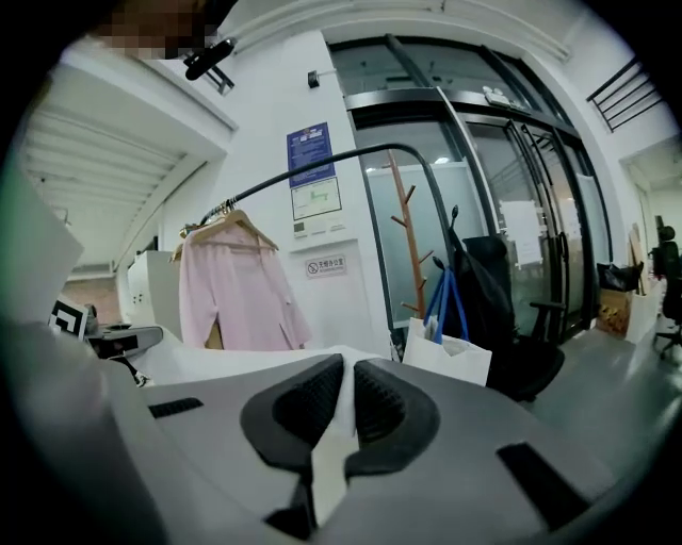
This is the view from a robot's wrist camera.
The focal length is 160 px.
Farther one, the wooden coat stand at column 410, row 234 or the pink shirt at column 234, row 293? Answer in JSON.
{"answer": "wooden coat stand"}

Farther one, point column 356, row 296 or point column 444, row 291? Answer in JSON.
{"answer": "point column 356, row 296"}

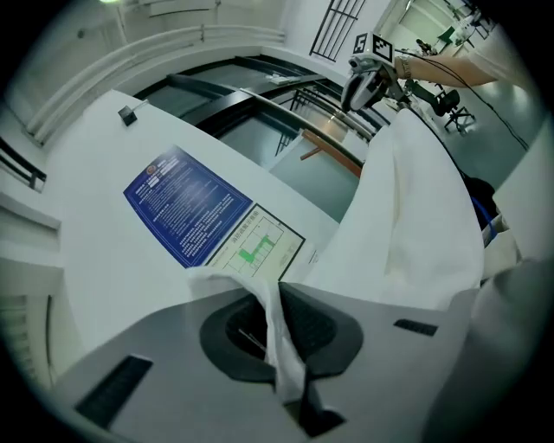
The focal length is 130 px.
Farther one, point column 177, row 202 or point column 323, row 147? Answer in JSON.
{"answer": "point column 323, row 147"}

Farther one, point column 257, row 138 or point column 328, row 125? Answer in JSON.
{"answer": "point column 328, row 125"}

